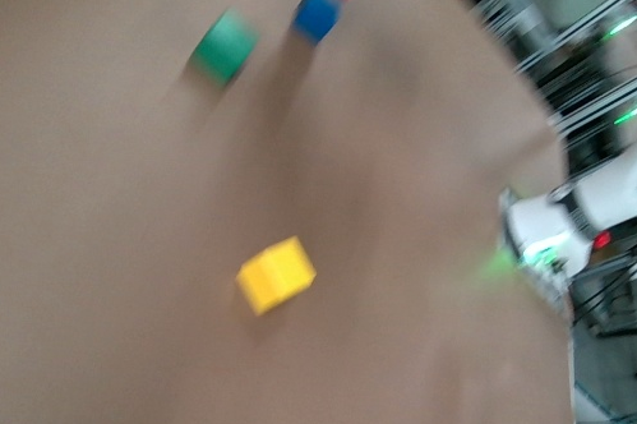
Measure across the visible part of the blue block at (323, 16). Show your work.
True size ≈ 5.7 cm
Opposite edges: (303, 1), (334, 25)
Size in pixels = √((334 - 303)² + (25 - 1)²) = 39 px
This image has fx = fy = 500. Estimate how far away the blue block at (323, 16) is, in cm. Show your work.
Distance = focal length · true size / size in pixels = 500 · 5.7 / 39 = 73.1 cm
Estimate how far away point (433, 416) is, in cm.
65.7
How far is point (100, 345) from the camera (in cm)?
40.8
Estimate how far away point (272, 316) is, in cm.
53.8
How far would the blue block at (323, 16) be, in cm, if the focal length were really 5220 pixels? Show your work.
Distance = focal length · true size / size in pixels = 5220 · 5.7 / 39 = 762.9 cm
